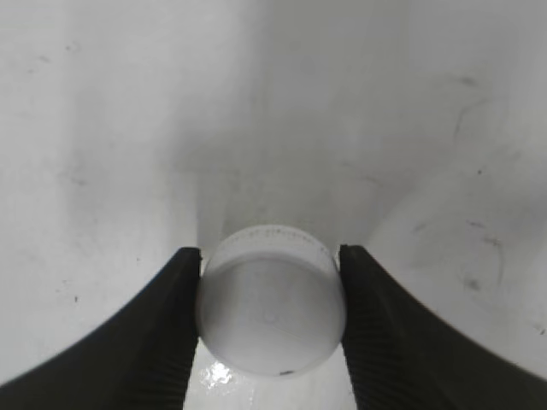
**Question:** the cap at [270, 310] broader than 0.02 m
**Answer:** Yes

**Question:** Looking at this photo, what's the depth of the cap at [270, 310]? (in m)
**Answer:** 0.103 m

